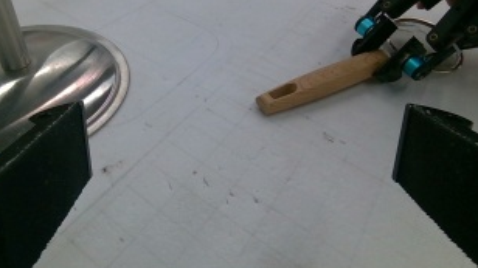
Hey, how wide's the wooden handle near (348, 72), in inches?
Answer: approx. 0.8 inches
